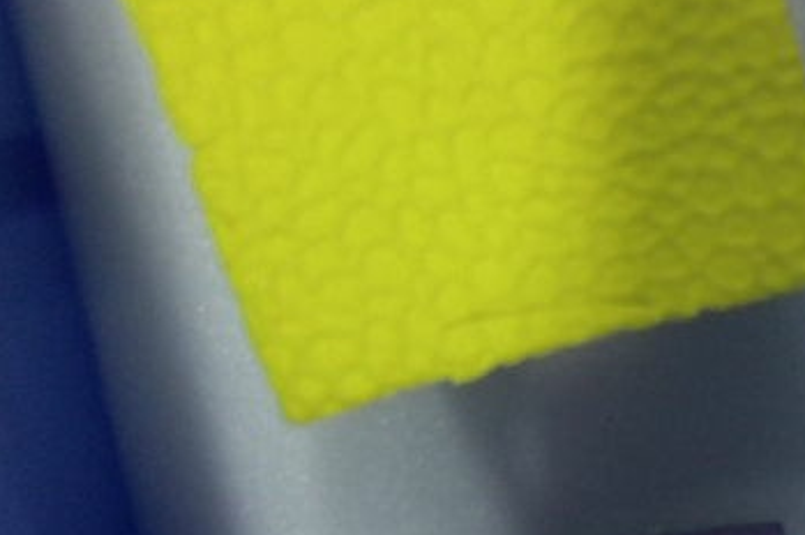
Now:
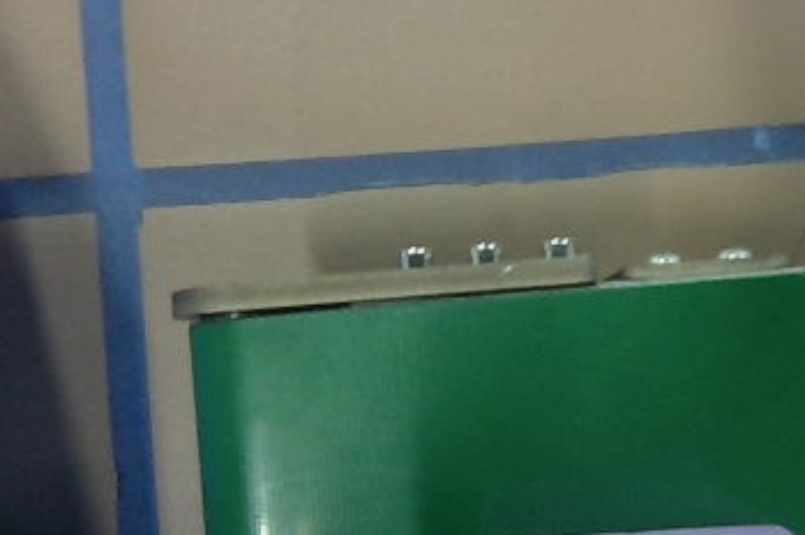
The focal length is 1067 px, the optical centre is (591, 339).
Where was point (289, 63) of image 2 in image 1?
out of view
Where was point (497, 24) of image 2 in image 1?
out of view
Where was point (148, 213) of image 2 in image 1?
out of view
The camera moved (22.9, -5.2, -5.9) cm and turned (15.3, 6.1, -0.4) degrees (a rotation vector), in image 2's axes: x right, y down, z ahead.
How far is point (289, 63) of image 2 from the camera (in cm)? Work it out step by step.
Match in image 1: out of view, so can't triangulate
Depth by eye ≈ 27.6 cm
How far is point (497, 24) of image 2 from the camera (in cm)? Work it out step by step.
Match in image 1: out of view, so can't triangulate
Depth by eye ≈ 28.2 cm
